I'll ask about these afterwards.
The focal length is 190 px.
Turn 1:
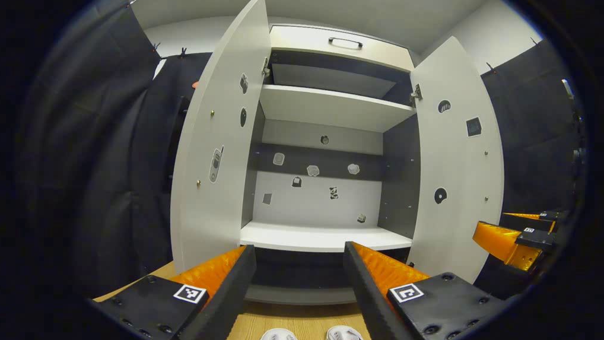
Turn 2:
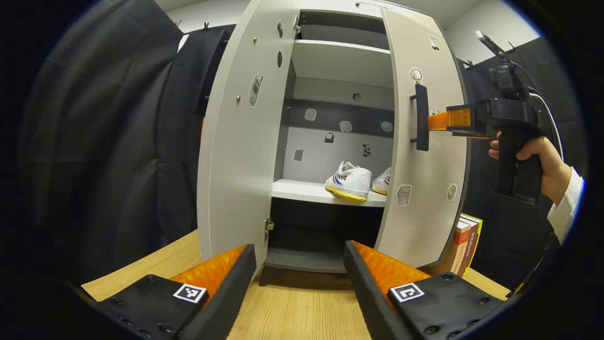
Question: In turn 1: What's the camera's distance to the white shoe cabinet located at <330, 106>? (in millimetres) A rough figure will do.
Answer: around 568 millimeters

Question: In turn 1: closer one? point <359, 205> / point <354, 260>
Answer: point <354, 260>

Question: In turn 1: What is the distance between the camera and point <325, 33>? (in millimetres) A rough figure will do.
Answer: around 485 millimeters

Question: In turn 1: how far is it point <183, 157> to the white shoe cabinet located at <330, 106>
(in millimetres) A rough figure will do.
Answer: around 503 millimeters

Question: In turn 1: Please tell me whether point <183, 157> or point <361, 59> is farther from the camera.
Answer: point <361, 59>

